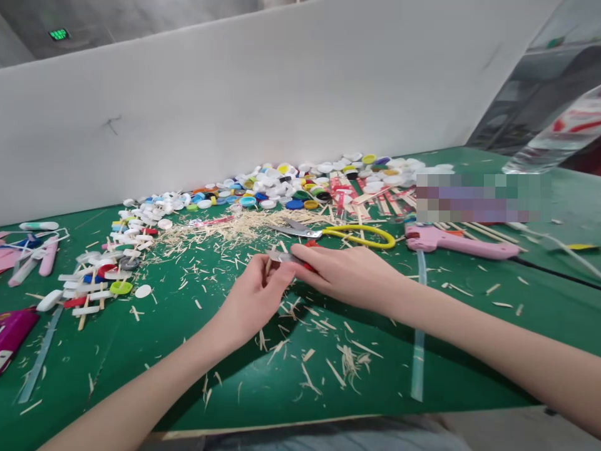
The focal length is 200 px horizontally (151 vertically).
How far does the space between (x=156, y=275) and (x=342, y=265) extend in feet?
0.97

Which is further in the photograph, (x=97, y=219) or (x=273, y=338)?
(x=97, y=219)

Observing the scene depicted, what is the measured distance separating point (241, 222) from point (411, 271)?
0.982ft

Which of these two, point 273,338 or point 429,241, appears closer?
point 273,338

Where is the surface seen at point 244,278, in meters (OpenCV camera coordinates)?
(-0.064, 0.080, 0.217)

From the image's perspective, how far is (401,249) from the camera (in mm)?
371

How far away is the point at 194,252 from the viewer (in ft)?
1.10

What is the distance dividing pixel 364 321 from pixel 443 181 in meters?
0.55

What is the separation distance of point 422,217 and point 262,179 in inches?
18.11

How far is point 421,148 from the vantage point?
69.6 cm

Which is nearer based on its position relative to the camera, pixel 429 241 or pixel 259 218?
pixel 429 241

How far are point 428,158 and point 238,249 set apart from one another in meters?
0.63

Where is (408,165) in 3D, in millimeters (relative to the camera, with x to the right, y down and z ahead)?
(243, -193, 581)

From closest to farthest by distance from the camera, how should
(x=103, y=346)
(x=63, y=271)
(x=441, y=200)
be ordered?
(x=103, y=346) < (x=63, y=271) < (x=441, y=200)

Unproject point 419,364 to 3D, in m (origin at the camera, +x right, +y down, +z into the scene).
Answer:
(0.105, 0.175, 0.231)

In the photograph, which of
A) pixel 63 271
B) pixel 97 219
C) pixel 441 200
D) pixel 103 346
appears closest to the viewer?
pixel 103 346

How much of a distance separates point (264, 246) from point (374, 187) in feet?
1.03

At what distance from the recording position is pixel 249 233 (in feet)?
1.26

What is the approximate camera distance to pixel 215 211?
0.46 m

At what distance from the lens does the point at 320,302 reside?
27.5cm

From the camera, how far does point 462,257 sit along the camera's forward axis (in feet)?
1.19

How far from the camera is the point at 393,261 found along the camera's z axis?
1.146ft

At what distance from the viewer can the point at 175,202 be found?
0.46m
